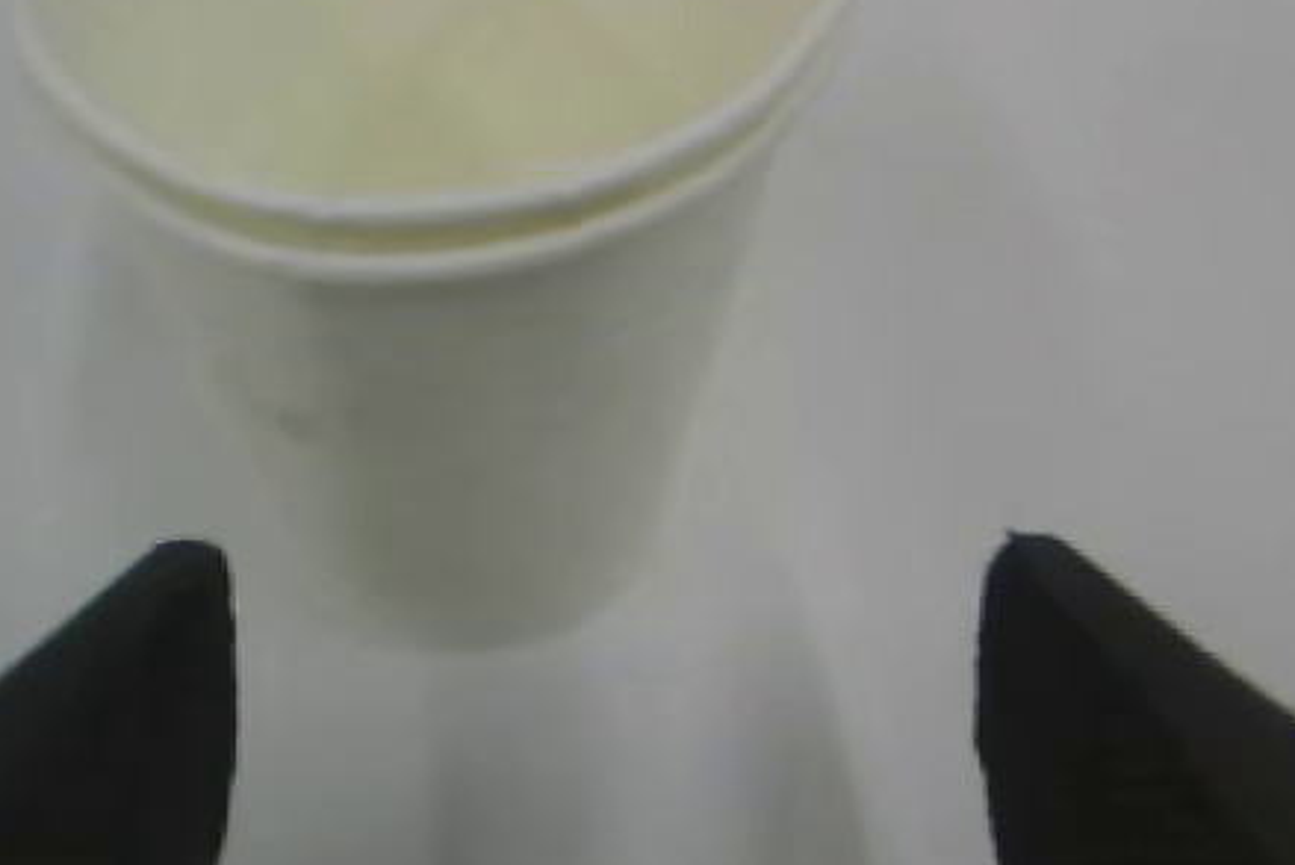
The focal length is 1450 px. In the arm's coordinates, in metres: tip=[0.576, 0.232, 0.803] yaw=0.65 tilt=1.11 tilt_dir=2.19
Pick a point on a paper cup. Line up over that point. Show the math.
Paper cup: pixel (438, 169)
Going straight down, the gripper lands at: (580, 845)
Gap right in the image: about -0.020 m
Gap up in the image: about 0.070 m
Image right, in the arm's axes = (cos(yaw), sin(yaw)) = (cos(0.65), sin(0.65)) = (0.796, 0.605)
Image up, in the arm's axes = (-sin(yaw), cos(yaw)) = (-0.605, 0.796)
Move = gap right * image right + gap up * image up = -0.020 * (0.796, 0.605) + 0.070 * (-0.605, 0.796) = (-0.058, 0.044) m
Goal = tip + move = (0.576, 0.232) + (-0.058, 0.044) = (0.518, 0.276) m
Distance to move = sqrt((-0.058)^2 + 0.044^2) = 0.073 m
Lined up before the move (within 0.02 m)? 0.073 >= 0.02, so no
